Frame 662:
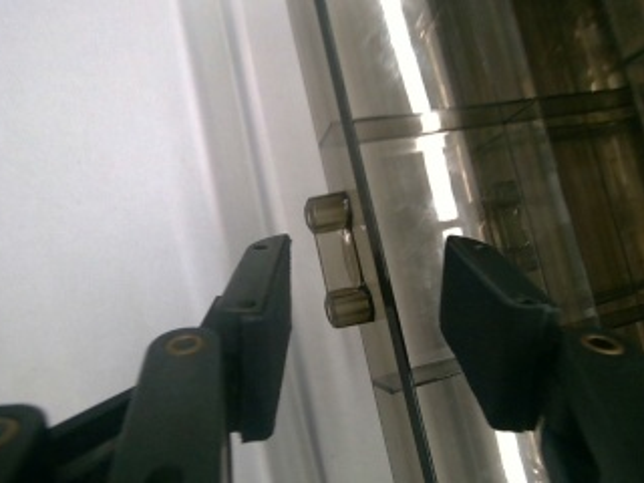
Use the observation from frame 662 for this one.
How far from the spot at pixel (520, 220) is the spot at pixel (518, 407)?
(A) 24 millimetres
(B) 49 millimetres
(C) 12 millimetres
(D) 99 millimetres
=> D
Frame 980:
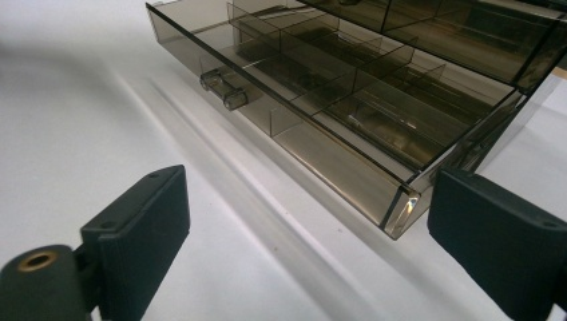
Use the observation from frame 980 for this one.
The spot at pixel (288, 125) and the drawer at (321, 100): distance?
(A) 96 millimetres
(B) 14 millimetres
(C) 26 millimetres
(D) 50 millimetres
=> A
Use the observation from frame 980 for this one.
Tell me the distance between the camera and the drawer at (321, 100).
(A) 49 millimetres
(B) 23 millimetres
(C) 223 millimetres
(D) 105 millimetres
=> C
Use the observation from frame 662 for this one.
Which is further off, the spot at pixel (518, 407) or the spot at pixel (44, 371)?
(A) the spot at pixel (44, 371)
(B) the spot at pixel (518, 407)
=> A
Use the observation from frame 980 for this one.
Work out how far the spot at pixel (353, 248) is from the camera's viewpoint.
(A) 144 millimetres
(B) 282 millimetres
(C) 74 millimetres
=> A
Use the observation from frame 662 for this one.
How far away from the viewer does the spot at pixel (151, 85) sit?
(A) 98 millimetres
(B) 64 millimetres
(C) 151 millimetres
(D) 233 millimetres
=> C
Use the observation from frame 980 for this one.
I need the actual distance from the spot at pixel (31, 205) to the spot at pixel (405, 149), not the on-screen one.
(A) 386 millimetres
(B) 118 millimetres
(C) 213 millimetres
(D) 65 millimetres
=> C
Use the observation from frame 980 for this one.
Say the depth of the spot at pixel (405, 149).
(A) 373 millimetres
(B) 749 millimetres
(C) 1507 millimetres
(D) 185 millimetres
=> D
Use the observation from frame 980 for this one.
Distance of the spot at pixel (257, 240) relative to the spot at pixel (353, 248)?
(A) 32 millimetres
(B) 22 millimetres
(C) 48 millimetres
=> C
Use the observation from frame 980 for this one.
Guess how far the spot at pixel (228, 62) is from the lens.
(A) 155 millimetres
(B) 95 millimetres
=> A
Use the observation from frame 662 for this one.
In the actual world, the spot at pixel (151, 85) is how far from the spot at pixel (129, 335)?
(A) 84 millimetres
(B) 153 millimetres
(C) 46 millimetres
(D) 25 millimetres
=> A
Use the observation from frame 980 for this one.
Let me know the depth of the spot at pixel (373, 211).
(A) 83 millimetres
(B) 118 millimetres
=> B
